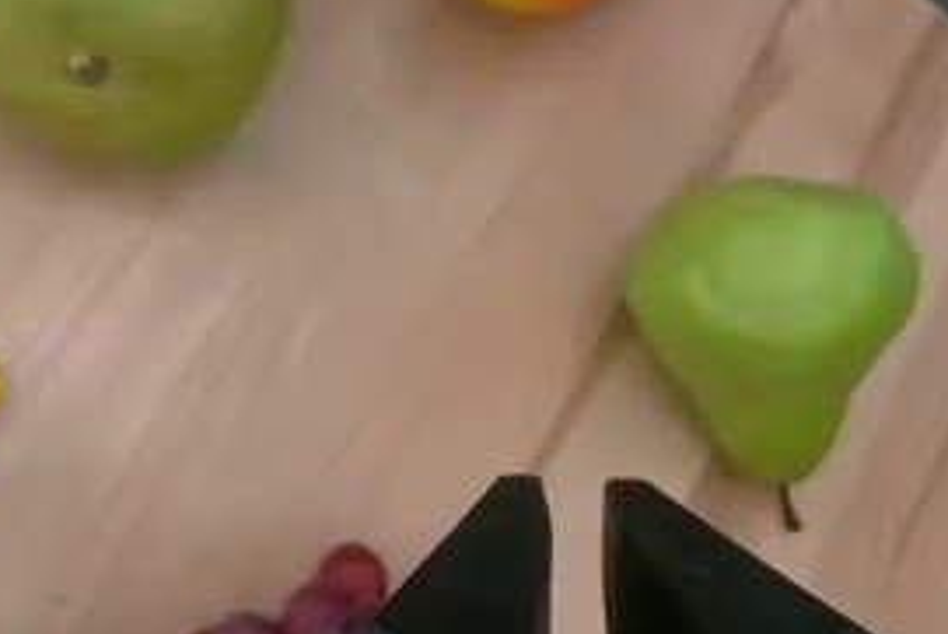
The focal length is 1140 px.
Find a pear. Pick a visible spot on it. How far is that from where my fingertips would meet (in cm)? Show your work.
Where the fingertips would meet: pixel (572, 531), depth ≈ 11.0 cm
Pear: pixel (774, 264), depth ≈ 27.8 cm
Ahead = object depth - fingertip depth = 27.8 - 11.0 = 16.8 cm
Right of the fingertips ≈ 6.5 cm
Down from the fingertips ≈ -3.6 cm
Straight-line distance = √(ahead² + right² + down²) = √(16.8² + 6.5² + (-3.6)²) = 18.4 cm
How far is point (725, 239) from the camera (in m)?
0.28
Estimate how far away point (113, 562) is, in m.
0.28
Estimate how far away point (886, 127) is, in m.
0.38
